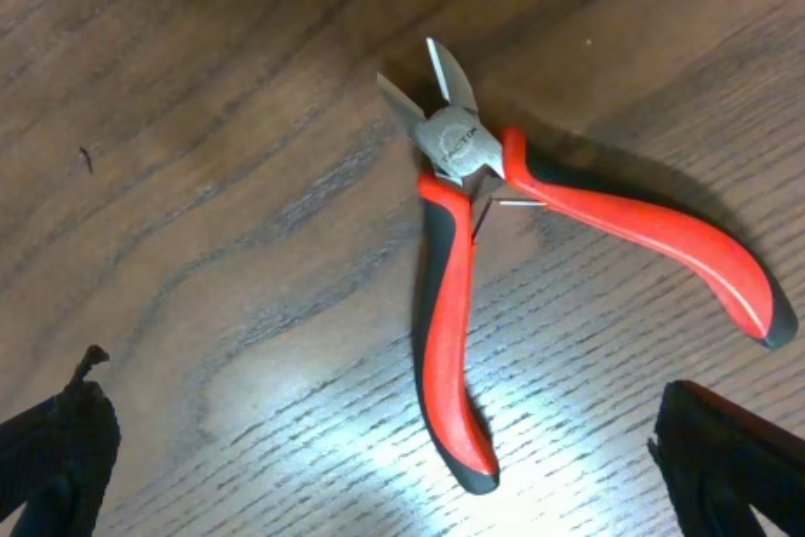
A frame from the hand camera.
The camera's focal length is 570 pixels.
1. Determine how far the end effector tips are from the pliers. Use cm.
About 7.0 centimetres
